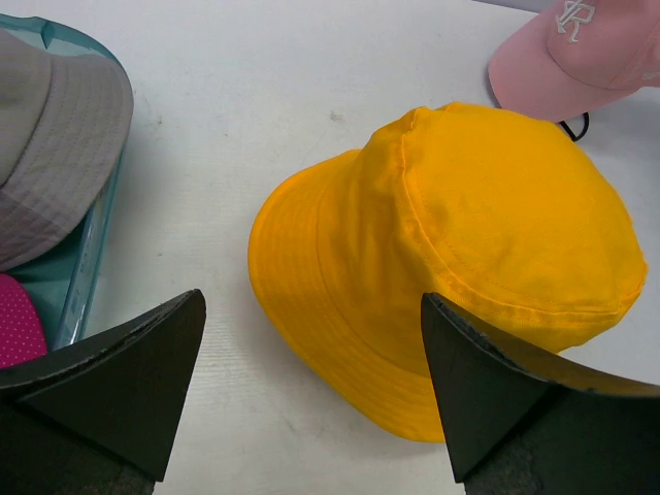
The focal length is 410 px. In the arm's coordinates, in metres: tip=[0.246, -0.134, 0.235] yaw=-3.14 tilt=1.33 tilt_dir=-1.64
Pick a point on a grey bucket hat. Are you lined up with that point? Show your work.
Grey bucket hat: pixel (53, 155)
Spot straight below the gripper: (254, 376)
Offset right in the picture ≈ -0.152 m
Offset up in the picture ≈ 0.117 m
Picture right, in the arm's axes = (cos(yaw), sin(yaw)) = (cos(-3.14), sin(-3.14)) = (-1.000, -0.002)
Picture up, in the arm's axes = (-sin(yaw), cos(yaw)) = (0.002, -1.000)
Move = offset right × picture right + offset up × picture up = -0.152 × (-1.000, -0.002) + 0.117 × (0.002, -1.000) = (0.152, -0.117) m
Target = tip + move = (0.246, -0.134) + (0.152, -0.117) = (0.398, -0.251) m
Distance to move = √(0.152² + (-0.117)²) = 0.192 m
Lined up (within 0.02 m)? 0.192 ≥ 0.02, so no
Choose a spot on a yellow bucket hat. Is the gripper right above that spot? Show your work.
Yellow bucket hat: pixel (454, 248)
Spot straight below the gripper: (254, 376)
Offset right in the picture ≈ 0.062 m
Offset up in the picture ≈ 0.029 m
Picture right, in the arm's axes = (cos(yaw), sin(yaw)) = (cos(-3.14), sin(-3.14)) = (-1.000, -0.002)
Picture up, in the arm's axes = (-sin(yaw), cos(yaw)) = (0.002, -1.000)
Move = offset right × picture right + offset up × picture up = 0.062 × (-1.000, -0.002) + 0.029 × (0.002, -1.000) = (-0.062, -0.029) m
Target = tip + move = (0.246, -0.134) + (-0.062, -0.029) = (0.184, -0.163) m
Distance to move = √((-0.062)² + (-0.029)²) = 0.068 m
Lined up (within 0.02 m)? 0.068 ≥ 0.02, so no
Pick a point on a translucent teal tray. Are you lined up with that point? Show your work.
Translucent teal tray: pixel (98, 237)
Spot straight below the gripper: (254, 376)
Offset right in the picture ≈ -0.121 m
Offset up in the picture ≈ 0.075 m
Picture right, in the arm's axes = (cos(yaw), sin(yaw)) = (cos(-3.14), sin(-3.14)) = (-1.000, -0.002)
Picture up, in the arm's axes = (-sin(yaw), cos(yaw)) = (0.002, -1.000)
Move = offset right × picture right + offset up × picture up = -0.121 × (-1.000, -0.002) + 0.075 × (0.002, -1.000) = (0.121, -0.075) m
Target = tip + move = (0.246, -0.134) + (0.121, -0.075) = (0.367, -0.209) m
Distance to move = √(0.121² + (-0.075)²) = 0.142 m
Lined up (within 0.02 m)? 0.142 ≥ 0.02, so no
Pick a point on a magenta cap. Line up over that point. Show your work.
Magenta cap: pixel (17, 321)
Spot straight below the gripper: (254, 376)
Offset right in the picture ≈ -0.158 m
Offset up in the picture ≈ 0.016 m
Picture right, in the arm's axes = (cos(yaw), sin(yaw)) = (cos(-3.14), sin(-3.14)) = (-1.000, -0.002)
Picture up, in the arm's axes = (-sin(yaw), cos(yaw)) = (0.002, -1.000)
Move = offset right × picture right + offset up × picture up = -0.158 × (-1.000, -0.002) + 0.016 × (0.002, -1.000) = (0.158, -0.016) m
Target = tip + move = (0.246, -0.134) + (0.158, -0.016) = (0.404, -0.150) m
Distance to move = √(0.158² + (-0.016)²) = 0.159 m
Lined up to begin with (within 0.02 m)? 0.159 ≥ 0.02, so no
